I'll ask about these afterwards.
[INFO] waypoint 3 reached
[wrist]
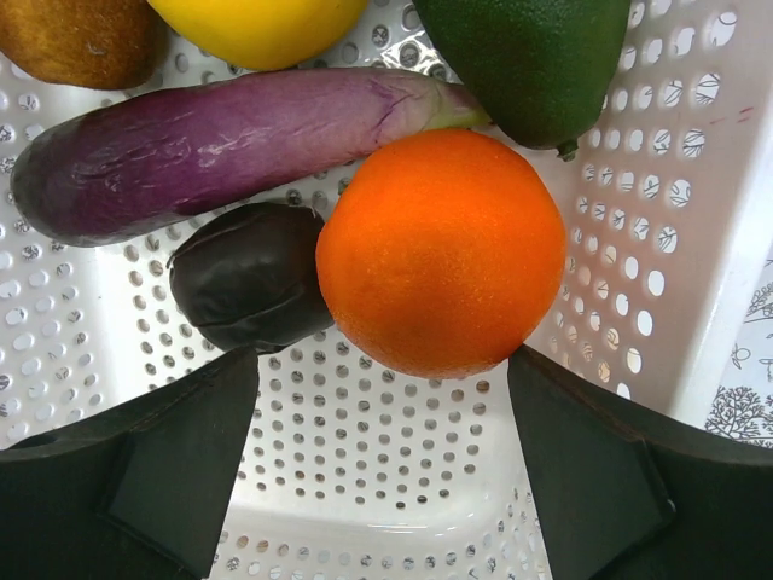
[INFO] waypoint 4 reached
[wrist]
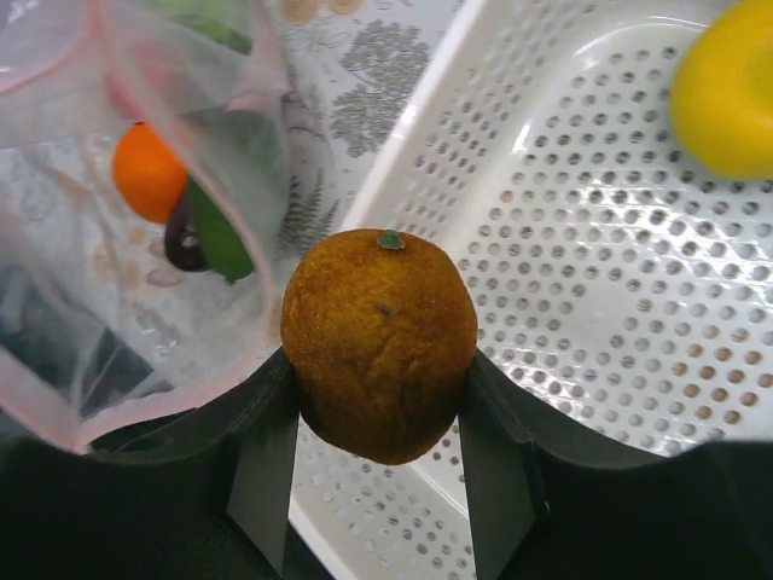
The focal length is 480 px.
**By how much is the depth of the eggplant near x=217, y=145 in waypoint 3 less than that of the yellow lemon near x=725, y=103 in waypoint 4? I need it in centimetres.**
4.1cm.

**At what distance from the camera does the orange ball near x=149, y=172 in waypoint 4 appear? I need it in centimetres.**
31.1cm.

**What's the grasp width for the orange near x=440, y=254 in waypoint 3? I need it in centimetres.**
6.5cm.

